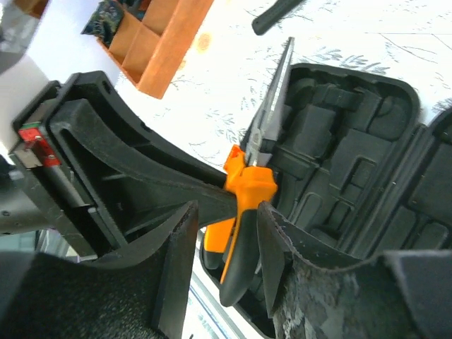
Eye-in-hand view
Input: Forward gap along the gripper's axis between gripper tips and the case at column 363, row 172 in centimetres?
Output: 6.8 centimeters
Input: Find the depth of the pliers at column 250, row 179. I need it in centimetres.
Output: 15.5 centimeters
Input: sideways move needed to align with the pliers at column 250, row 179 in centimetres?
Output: right by 1.3 centimeters
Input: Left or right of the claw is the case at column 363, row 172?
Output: right
